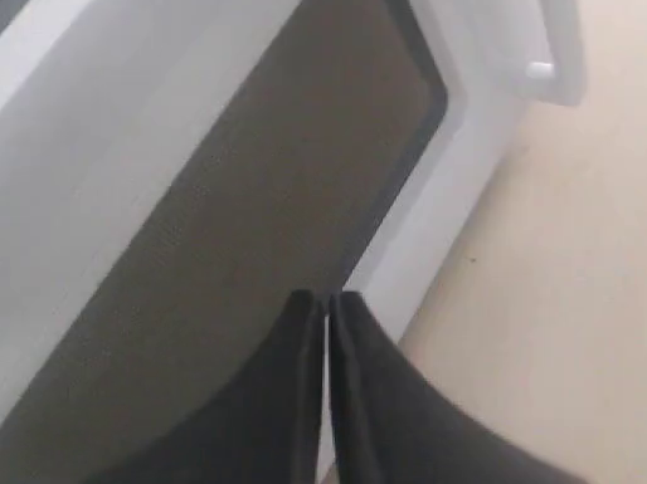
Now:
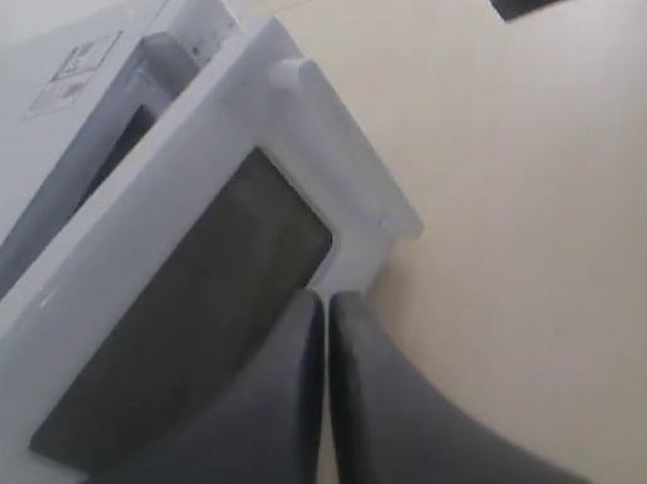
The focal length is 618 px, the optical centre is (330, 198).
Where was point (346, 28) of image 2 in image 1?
out of view
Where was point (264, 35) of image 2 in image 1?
out of view
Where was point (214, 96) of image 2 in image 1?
out of view
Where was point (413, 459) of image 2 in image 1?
on the gripper
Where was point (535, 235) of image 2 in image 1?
out of view
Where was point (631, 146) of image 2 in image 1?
out of view
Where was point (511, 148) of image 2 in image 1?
out of view
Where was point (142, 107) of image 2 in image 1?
out of view
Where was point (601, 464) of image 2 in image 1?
out of view
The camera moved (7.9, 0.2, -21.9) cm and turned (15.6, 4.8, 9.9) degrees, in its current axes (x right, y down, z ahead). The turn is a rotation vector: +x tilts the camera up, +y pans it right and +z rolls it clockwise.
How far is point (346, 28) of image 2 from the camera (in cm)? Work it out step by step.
Same point in image 1: out of view, so can't triangulate
Depth ≈ 89.9 cm
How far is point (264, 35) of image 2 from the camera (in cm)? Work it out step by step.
Same point in image 1: out of view, so can't triangulate
Depth ≈ 42.9 cm
